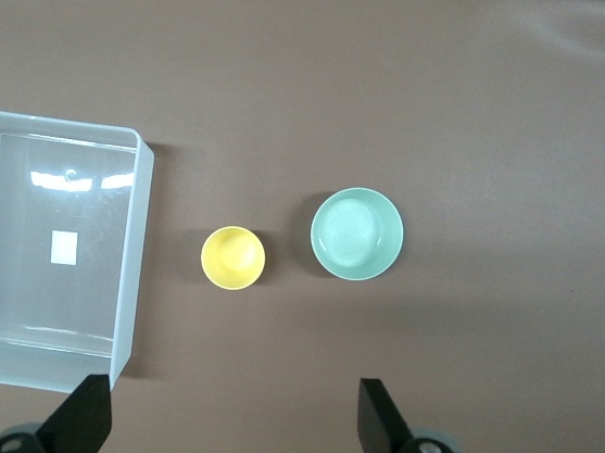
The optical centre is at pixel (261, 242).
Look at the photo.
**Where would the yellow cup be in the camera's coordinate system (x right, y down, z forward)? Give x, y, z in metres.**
(-0.040, 0.022, 0.588)

